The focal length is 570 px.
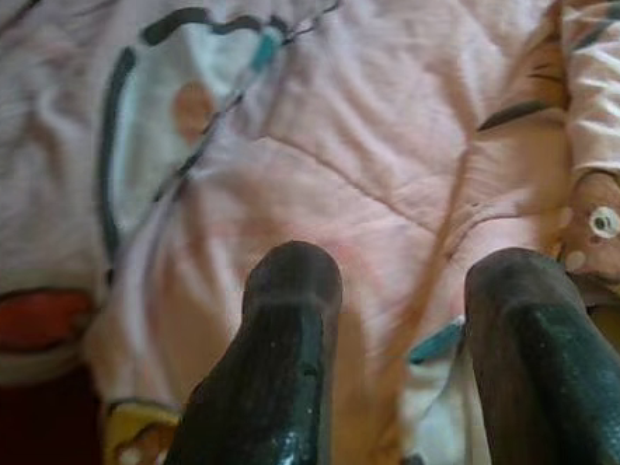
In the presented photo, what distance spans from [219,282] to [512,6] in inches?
10.78

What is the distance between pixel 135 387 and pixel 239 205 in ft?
0.374

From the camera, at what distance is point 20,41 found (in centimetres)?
30.9

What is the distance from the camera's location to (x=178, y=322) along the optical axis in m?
0.311

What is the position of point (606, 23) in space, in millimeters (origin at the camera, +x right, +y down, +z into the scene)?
(158, -112, 290)

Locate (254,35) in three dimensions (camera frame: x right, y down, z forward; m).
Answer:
(-0.033, -0.119, 0.348)

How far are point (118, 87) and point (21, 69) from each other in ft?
0.158

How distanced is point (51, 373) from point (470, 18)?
353 mm

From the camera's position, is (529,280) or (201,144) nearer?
(529,280)

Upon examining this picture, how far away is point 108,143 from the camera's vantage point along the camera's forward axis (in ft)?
0.992

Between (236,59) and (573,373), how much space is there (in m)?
0.310

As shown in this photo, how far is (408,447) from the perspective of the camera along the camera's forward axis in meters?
0.216

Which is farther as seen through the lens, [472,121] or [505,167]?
[472,121]

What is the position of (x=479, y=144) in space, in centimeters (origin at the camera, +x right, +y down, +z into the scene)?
(9.8, -5.1, 32.2)

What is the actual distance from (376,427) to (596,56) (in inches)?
8.38

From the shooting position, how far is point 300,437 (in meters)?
0.059

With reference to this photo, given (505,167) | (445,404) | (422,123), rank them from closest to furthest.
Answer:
1. (445,404)
2. (505,167)
3. (422,123)

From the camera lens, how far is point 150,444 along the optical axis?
1.042 ft

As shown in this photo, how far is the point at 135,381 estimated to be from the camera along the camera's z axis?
12.39 inches

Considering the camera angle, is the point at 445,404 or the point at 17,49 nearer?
the point at 445,404

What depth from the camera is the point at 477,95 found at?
1.133 feet

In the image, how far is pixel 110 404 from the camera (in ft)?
1.038

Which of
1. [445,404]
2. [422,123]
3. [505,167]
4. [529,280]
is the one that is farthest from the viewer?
[422,123]
